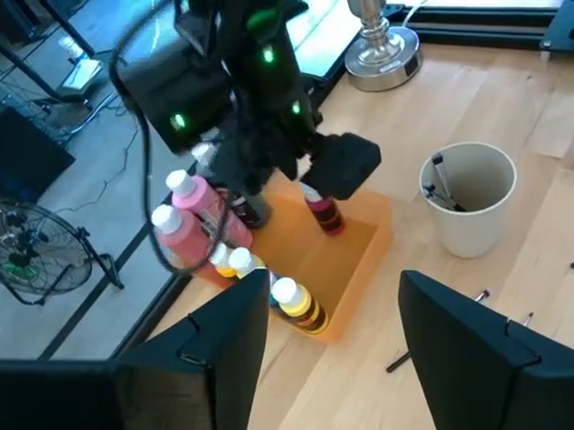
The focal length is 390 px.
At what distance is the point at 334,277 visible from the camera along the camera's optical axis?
0.50m

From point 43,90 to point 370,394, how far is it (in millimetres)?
3605

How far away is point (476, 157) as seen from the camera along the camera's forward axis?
0.39m

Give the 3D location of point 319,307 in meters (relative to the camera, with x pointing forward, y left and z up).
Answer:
(0.442, -0.038, -0.106)

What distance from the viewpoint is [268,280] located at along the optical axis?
10.0 cm

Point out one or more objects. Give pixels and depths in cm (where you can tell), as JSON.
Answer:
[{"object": "magenta paint bottle", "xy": [325, 215], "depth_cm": 49.2}, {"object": "translucent orange tray", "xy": [358, 256]}]

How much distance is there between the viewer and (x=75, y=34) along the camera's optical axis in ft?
10.62

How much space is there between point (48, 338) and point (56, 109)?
2159 millimetres

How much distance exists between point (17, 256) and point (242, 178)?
70.93 inches

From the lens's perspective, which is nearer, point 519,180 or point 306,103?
point 306,103

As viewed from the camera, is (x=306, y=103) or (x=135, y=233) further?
(x=135, y=233)

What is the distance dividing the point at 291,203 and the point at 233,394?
1.718 feet

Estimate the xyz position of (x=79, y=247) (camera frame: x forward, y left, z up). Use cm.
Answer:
(177.1, 94.0, -14.9)

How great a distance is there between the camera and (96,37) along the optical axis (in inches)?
139.67

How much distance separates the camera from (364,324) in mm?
449

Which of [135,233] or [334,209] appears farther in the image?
[135,233]

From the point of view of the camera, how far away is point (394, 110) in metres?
0.62

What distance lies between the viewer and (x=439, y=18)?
0.68m
